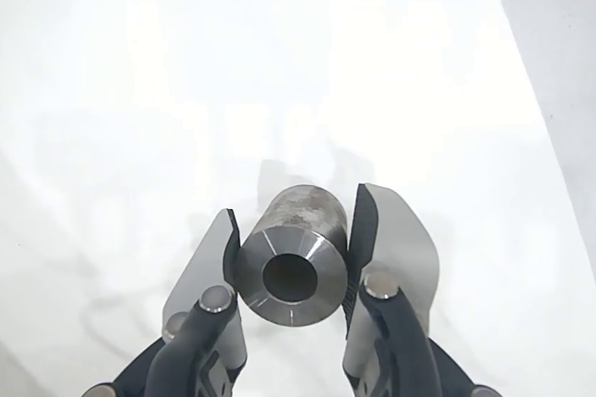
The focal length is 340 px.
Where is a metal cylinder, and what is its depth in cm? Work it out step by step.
Position in the image: (291, 265)
Opposite edges: (238, 255), (345, 255)
Apparent size = 345 - 238 = 107 px
Real size ≈ 3.3 cm
Distance from the camera = focal length × real size / apparent size = 340 × 3.3 / 107 = 10.5 cm
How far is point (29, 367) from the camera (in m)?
0.211
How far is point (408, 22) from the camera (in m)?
0.128
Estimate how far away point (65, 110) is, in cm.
15.4
